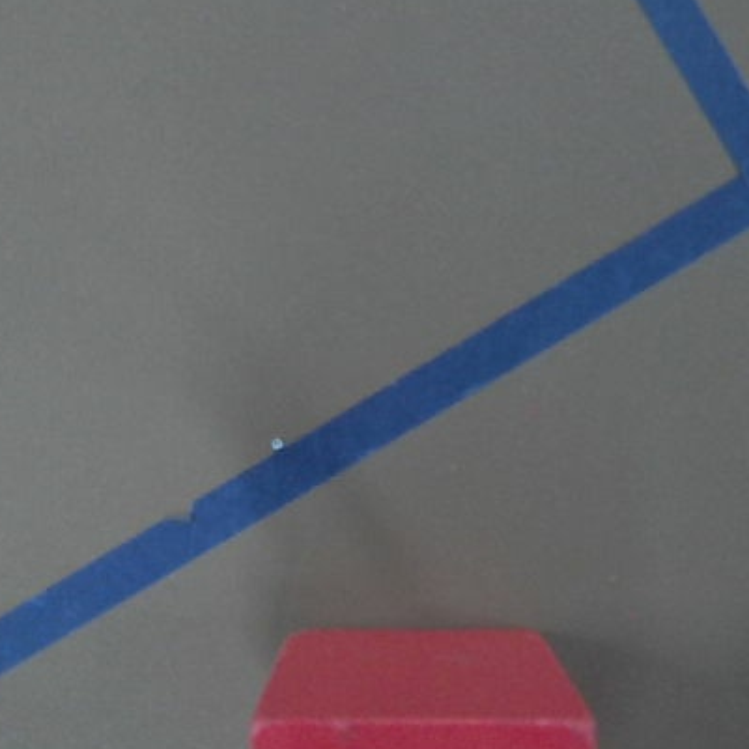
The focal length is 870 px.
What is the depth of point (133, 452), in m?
0.176
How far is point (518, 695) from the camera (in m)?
0.134
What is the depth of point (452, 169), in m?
0.174
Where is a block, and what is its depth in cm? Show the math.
Pixel: (383, 727)
Endpoints: (253, 729), (593, 729)
Size in the image = 593 - 253 = 340 px
Real size ~ 4.8 cm
Depth = focal length * real size / size in the image = 870 * 4.8 / 340 = 12.3 cm
